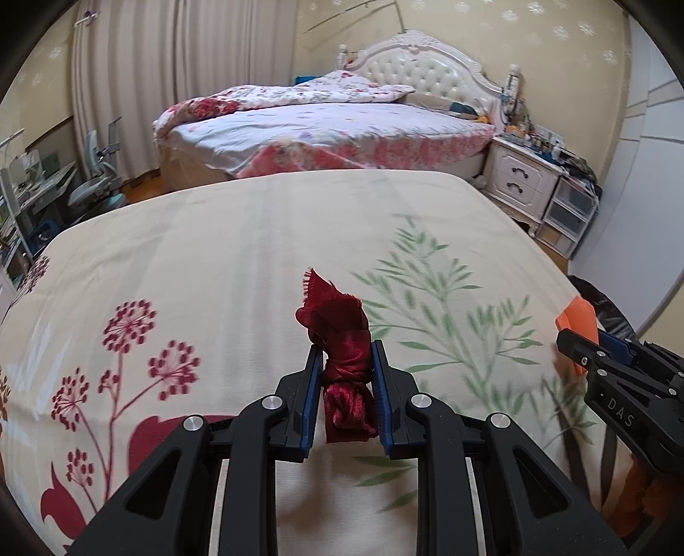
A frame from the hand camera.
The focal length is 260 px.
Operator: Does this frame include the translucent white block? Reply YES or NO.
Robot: NO.
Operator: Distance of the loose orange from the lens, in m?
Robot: Not in the image.
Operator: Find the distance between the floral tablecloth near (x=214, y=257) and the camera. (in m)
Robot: 0.216 m.
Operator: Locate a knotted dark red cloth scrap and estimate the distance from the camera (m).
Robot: (x=342, y=342), 0.107 m
